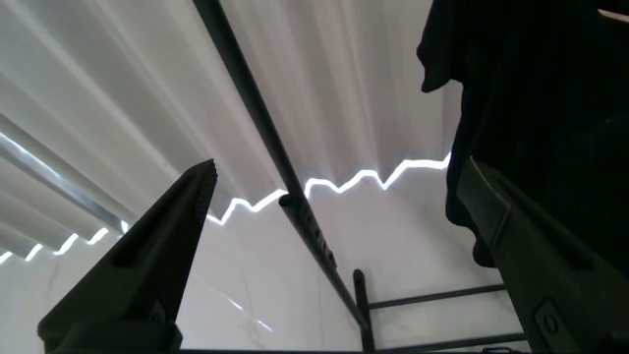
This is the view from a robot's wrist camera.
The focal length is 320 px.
As seen in the photo, which lies farther from the camera: the spot at (x=320, y=179) or the spot at (x=319, y=312)? Return JSON.
Answer:
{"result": "spot at (x=320, y=179)"}
Find the depth of the spot at (x=207, y=147). Measure in mm. Return JSON.
Answer:
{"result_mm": 1239}
how far away is the spot at (x=108, y=110) from the camera in this shot
Measure in mm. Return JSON.
Answer:
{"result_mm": 1055}
Which would the camera see as farther away: the spot at (x=611, y=69) or the spot at (x=385, y=307)? Return JSON.
Answer:
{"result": "spot at (x=385, y=307)"}
I need to know: is the spot at (x=257, y=312) over 2000mm from the camera? Return JSON.
Answer:
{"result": false}
Measure how far the spot at (x=385, y=307) and the spot at (x=108, y=110) are from each other. Measure in mm. Return JSON.
Answer:
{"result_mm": 1129}
